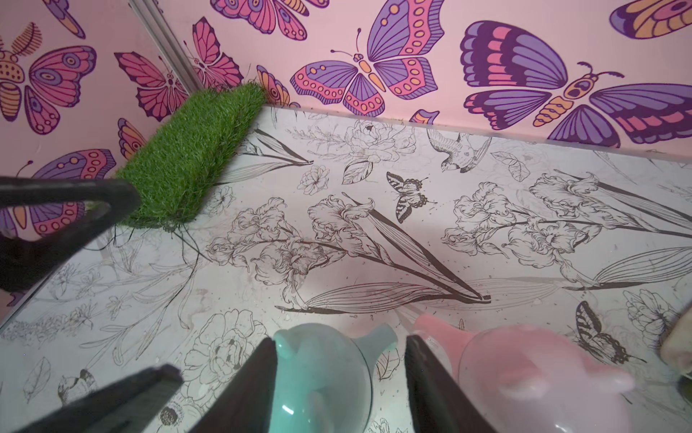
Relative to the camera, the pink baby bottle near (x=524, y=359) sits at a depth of 4.6 in.
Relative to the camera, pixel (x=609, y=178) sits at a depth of 14.2 in.
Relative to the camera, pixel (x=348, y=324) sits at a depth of 12.1 in.
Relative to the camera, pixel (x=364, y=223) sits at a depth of 14.9 in.
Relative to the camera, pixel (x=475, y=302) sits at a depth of 11.8 in.
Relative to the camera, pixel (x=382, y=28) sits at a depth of 15.8 in.
